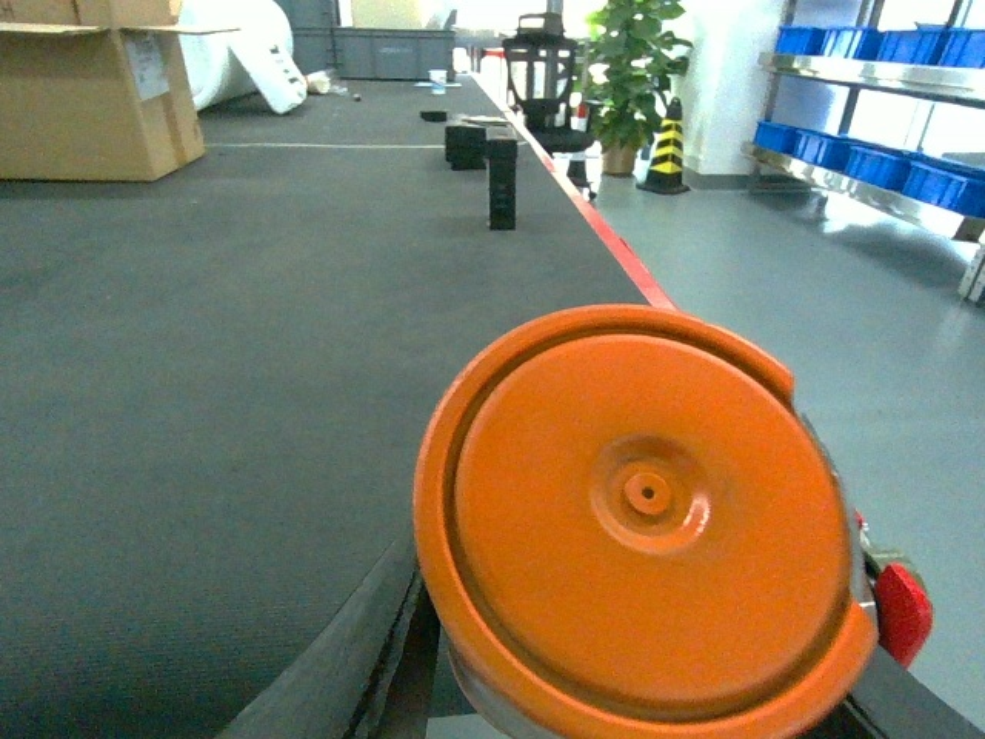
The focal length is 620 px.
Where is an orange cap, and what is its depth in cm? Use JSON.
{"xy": [631, 519], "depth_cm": 6.6}
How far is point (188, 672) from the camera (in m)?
0.330
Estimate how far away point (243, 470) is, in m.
0.446
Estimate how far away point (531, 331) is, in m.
0.070
